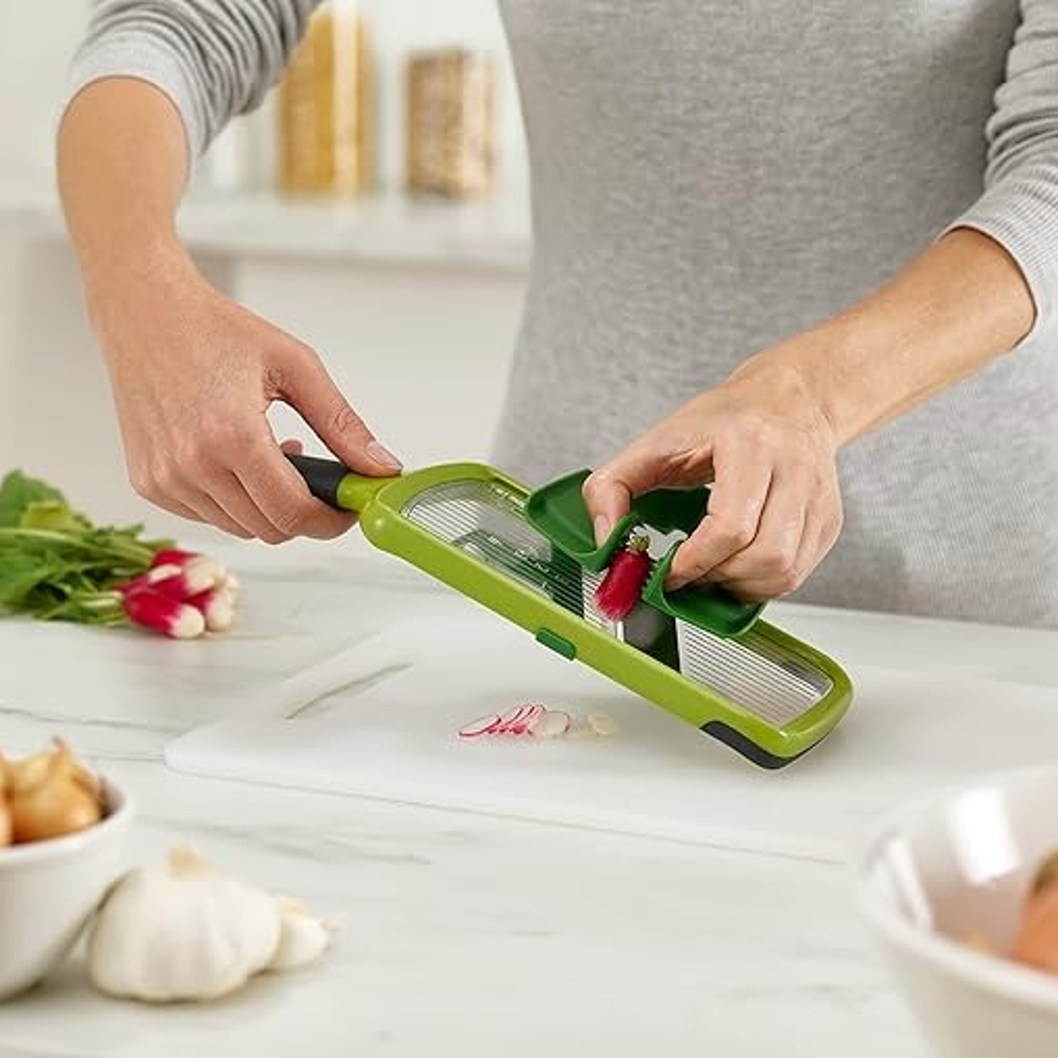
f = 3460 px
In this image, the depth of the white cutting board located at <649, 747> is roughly 1.58 metres.
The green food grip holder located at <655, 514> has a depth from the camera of 1.61 metres.
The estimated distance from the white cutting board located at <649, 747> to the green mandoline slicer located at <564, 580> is 0.09 metres.
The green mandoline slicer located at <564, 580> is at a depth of 1.59 metres.
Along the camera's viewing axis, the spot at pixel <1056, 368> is 2.04 metres out.
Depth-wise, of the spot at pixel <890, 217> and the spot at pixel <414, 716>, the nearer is the spot at pixel <414, 716>.
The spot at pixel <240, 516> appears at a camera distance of 1.69 metres.
